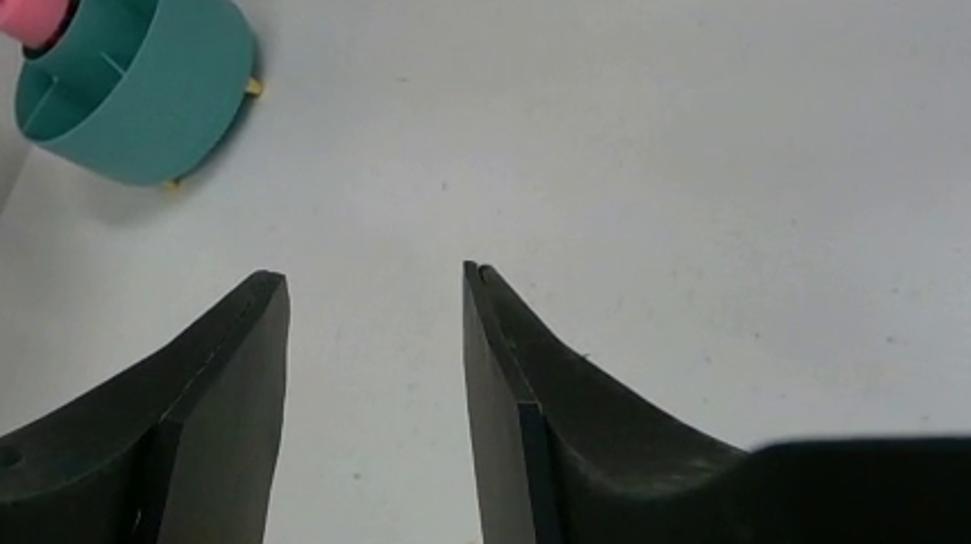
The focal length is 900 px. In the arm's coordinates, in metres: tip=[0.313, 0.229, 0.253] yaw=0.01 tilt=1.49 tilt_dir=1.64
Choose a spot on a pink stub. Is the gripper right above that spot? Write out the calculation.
Pink stub: at (26, 5)
Where the gripper would land: (789, 527)
Error right in the picture ≈ -0.310 m
Error up in the picture ≈ 0.299 m
Picture right, in the arm's axes = (cos(yaw), sin(yaw)) = (cos(0.01), sin(0.01)) = (1.000, 0.010)
Picture up, in the arm's axes = (-sin(yaw), cos(yaw)) = (-0.010, 1.000)
Move = error right * picture right + error up * picture up = -0.310 * (1.000, 0.010) + 0.299 * (-0.010, 1.000) = (-0.313, 0.296) m
Target = tip + move = (0.313, 0.229) + (-0.313, 0.296) = (0.000, 0.525) m
Length of the move = sqrt((-0.313)^2 + 0.296^2) = 0.431 m
Lined up (within 0.02 m)? 0.431 >= 0.02, so no
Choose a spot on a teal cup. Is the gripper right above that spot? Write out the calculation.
Teal cup: at (137, 91)
Where the gripper would land: (789, 527)
Error right in the picture ≈ -0.273 m
Error up in the picture ≈ 0.257 m
Picture right, in the arm's axes = (cos(yaw), sin(yaw)) = (cos(0.01), sin(0.01)) = (1.000, 0.010)
Picture up, in the arm's axes = (-sin(yaw), cos(yaw)) = (-0.010, 1.000)
Move = error right * picture right + error up * picture up = -0.273 * (1.000, 0.010) + 0.257 * (-0.010, 1.000) = (-0.276, 0.254) m
Target = tip + move = (0.313, 0.229) + (-0.276, 0.254) = (0.037, 0.483) m
Length of the move = sqrt((-0.276)^2 + 0.254^2) = 0.375 m
Lined up (within 0.02 m)? 0.375 >= 0.02, so no
